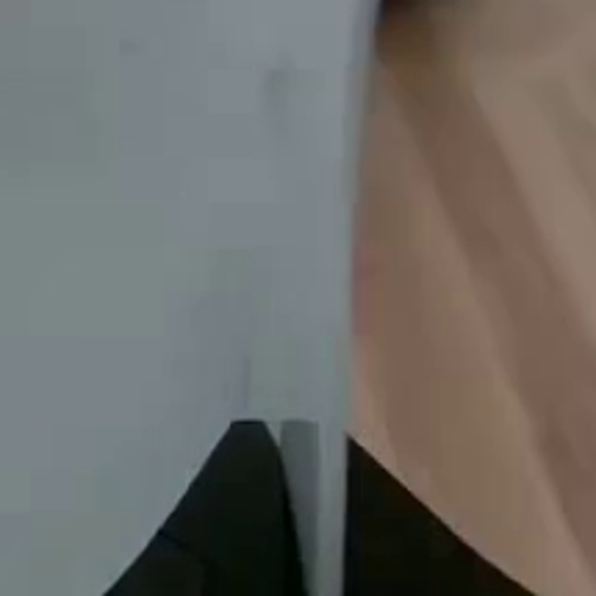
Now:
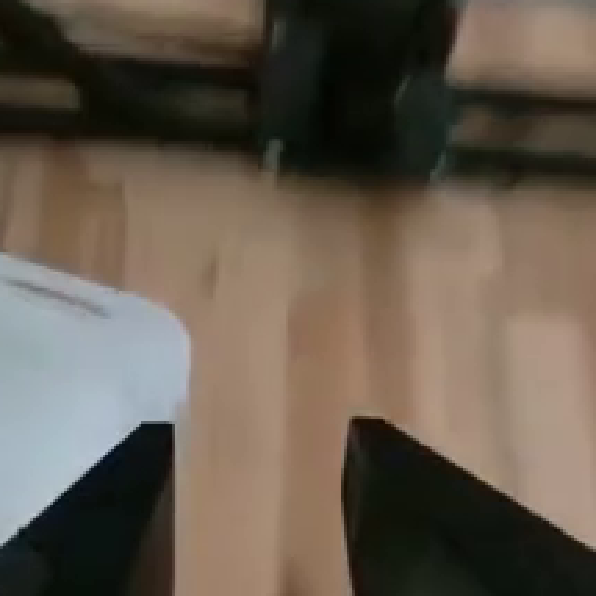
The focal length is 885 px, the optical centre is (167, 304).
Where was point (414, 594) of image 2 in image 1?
on the gripper
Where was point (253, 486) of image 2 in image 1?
hidden
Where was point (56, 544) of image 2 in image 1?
on the gripper
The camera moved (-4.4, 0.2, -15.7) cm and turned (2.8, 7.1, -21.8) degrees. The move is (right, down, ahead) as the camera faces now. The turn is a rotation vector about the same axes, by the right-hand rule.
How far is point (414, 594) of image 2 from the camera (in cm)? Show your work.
In image 1: it moves with the camera, so can't triangulate
Depth ~ 7.9 cm
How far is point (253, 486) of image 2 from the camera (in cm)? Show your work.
In image 1: hidden, so can't triangulate
Depth ~ 45.5 cm
